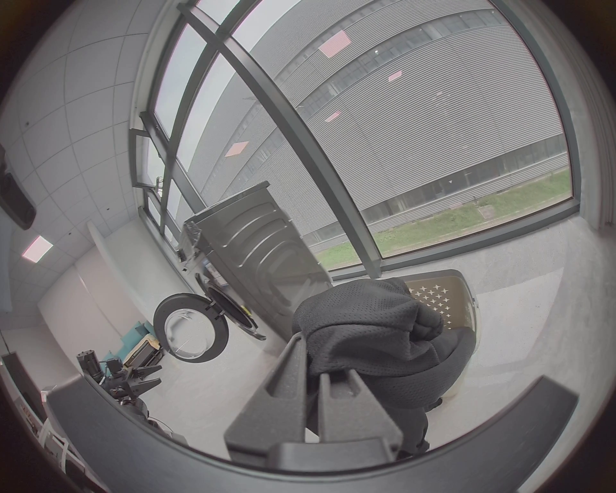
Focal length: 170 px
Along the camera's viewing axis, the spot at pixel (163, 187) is 6.6 feet out.
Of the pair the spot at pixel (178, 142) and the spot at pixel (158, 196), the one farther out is the spot at pixel (158, 196).
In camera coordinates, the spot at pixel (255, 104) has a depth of 2.7 feet.
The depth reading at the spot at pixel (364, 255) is 3.1 feet.
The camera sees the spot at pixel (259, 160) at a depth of 3.5 feet.
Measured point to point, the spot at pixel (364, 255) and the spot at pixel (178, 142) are 7.1 feet apart.
